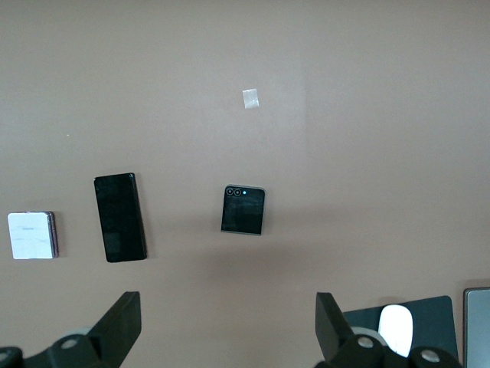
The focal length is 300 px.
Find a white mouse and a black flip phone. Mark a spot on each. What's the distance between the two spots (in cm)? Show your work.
White mouse: pixel (395, 329), depth ≈ 53.1 cm
Black flip phone: pixel (116, 193), depth ≈ 52.8 cm
Gap across the image ≈ 55.7 cm
Depth gap = 53.1 − 52.8 = 0.3 cm
Straight-line distance = √(gap across the image² + depth gap²) = √(55.7² + 0.3²) = 55.7 cm
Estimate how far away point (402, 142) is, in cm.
50.8
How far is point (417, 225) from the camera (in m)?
0.525
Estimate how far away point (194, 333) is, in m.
0.560
